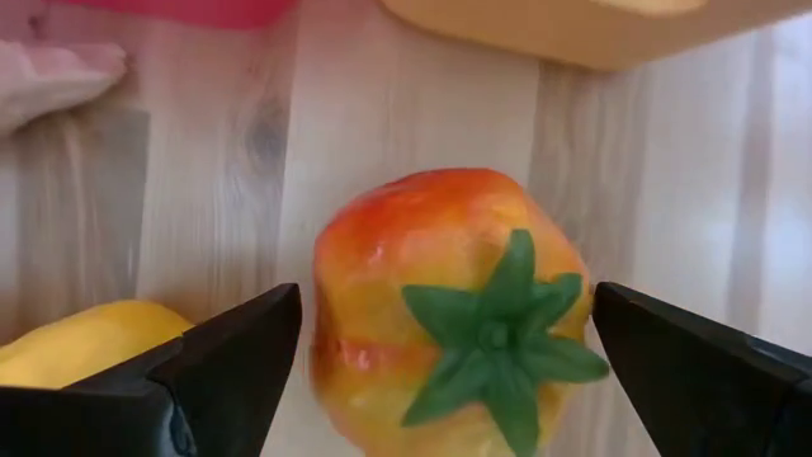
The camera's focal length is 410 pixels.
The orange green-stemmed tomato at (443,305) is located 23 mm from the end effector's fingertips.
